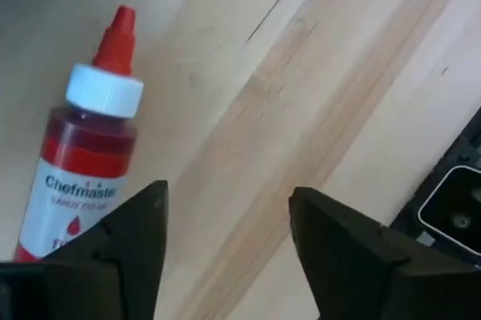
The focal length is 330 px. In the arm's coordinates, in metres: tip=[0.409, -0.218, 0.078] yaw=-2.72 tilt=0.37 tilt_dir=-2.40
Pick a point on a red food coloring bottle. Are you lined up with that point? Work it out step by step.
Red food coloring bottle: pixel (82, 166)
Going straight down, the gripper lands at: (180, 149)
Gap right in the image: about -0.046 m
Gap up in the image: about 0.007 m (measured in the arm's xy plane; from this camera angle, the point appears below the landing spot)
Image right, in the arm's axes = (cos(yaw), sin(yaw)) = (cos(-2.72), sin(-2.72)) = (-0.912, -0.409)
Image up, in the arm's axes = (-sin(yaw), cos(yaw)) = (0.409, -0.912)
Move = gap right * image right + gap up * image up = -0.046 * (-0.912, -0.409) + 0.007 * (0.409, -0.912) = (0.045, 0.012) m
Goal = tip + move = (0.409, -0.218) + (0.045, 0.012) = (0.454, -0.206) m
Length of the move = sqrt(0.045^2 + 0.012^2) = 0.047 m
Lined up (within 0.02 m)? 0.047 >= 0.02, so no
